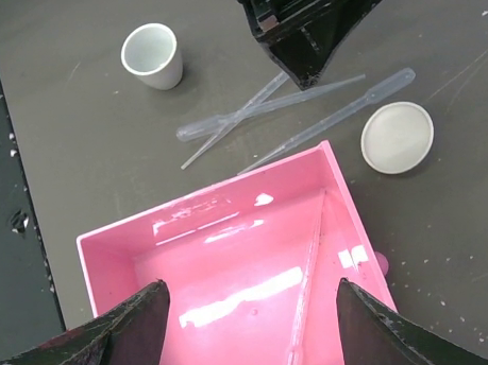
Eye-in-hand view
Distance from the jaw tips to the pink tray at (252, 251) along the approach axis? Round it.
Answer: 0.11 m forward.
